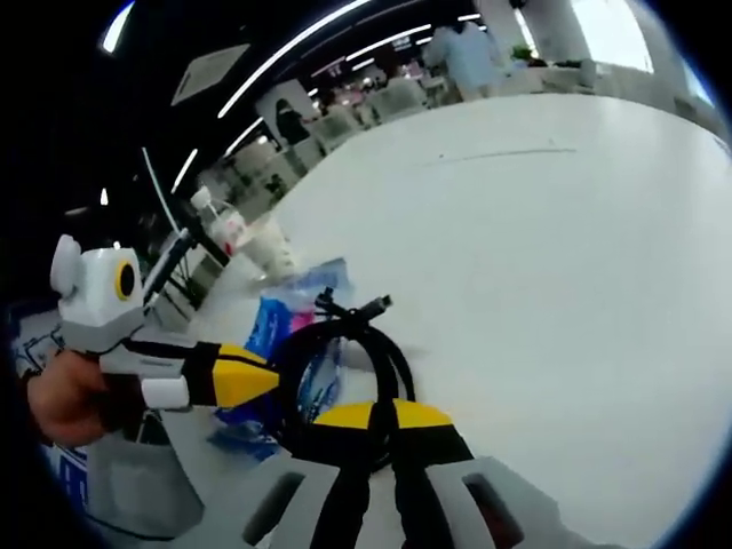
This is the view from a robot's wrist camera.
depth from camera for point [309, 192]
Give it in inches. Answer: 22.6 inches.
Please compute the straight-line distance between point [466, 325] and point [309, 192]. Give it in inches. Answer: 21.5 inches.
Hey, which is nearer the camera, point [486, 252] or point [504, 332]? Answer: Point [504, 332].
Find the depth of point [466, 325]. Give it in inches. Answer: 6.4 inches.
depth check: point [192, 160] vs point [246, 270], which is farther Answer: Point [192, 160].
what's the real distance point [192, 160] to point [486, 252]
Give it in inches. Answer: 211.3 inches.
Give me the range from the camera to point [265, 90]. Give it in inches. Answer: 114.5 inches.
